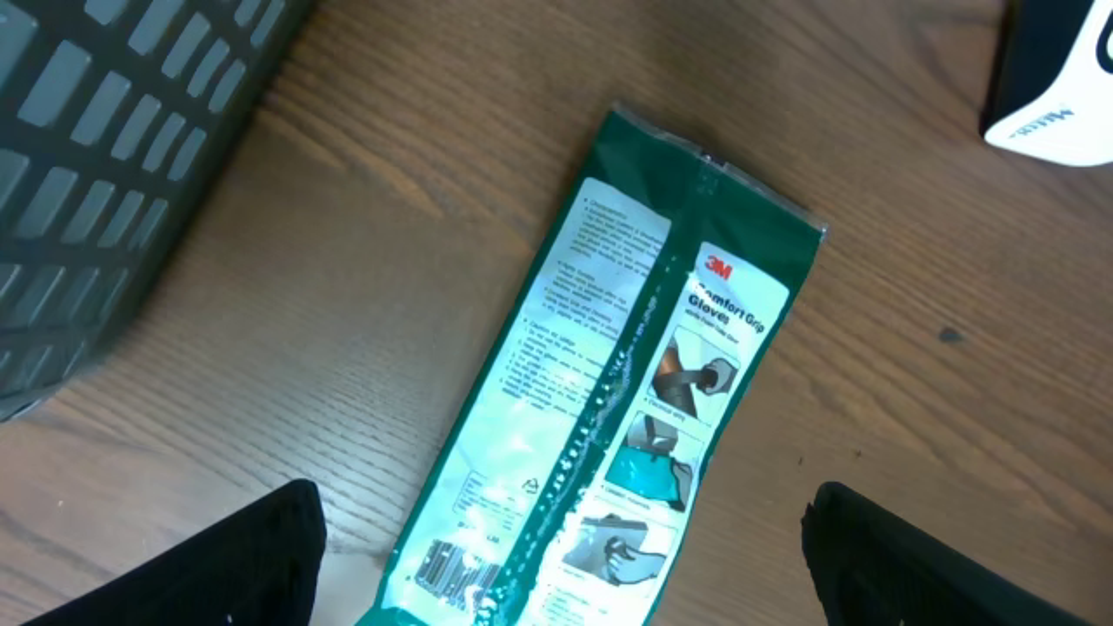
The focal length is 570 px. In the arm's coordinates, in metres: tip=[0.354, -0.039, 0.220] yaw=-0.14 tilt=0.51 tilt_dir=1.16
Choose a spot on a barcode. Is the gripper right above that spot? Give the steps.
Barcode: pixel (454, 576)
Going straight down, the gripper lands at: (502, 392)
Offset right in the image: about -0.022 m
Offset up in the image: about -0.092 m
Image right, in the arm's axes = (cos(yaw), sin(yaw)) = (cos(-0.14), sin(-0.14)) = (0.990, -0.140)
Image up, in the arm's axes = (-sin(yaw), cos(yaw)) = (0.140, 0.990)
Move = offset right * image right + offset up * image up = -0.022 * (0.990, -0.140) + (-0.092) * (0.140, 0.990) = (-0.035, -0.088) m
Goal = tip + move = (0.354, -0.039) + (-0.035, -0.088) = (0.319, -0.127) m
Distance to move = sqrt((-0.035)^2 + (-0.088)^2) = 0.095 m
Lined up (within 0.02 m)? 0.095 >= 0.02, so no
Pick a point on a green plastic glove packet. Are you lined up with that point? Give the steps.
Green plastic glove packet: pixel (539, 545)
Going straight down, the gripper lands at: (502, 392)
Offset right in the image: about 0.020 m
Offset up in the image: about -0.076 m
Image right, in the arm's axes = (cos(yaw), sin(yaw)) = (cos(-0.14), sin(-0.14)) = (0.990, -0.140)
Image up, in the arm's axes = (-sin(yaw), cos(yaw)) = (0.140, 0.990)
Move = offset right * image right + offset up * image up = 0.020 * (0.990, -0.140) + (-0.076) * (0.140, 0.990) = (0.009, -0.078) m
Goal = tip + move = (0.354, -0.039) + (0.009, -0.078) = (0.363, -0.117) m
Distance to move = sqrt(0.009^2 + (-0.078)^2) = 0.079 m
Lined up (within 0.02 m)? 0.079 >= 0.02, so no
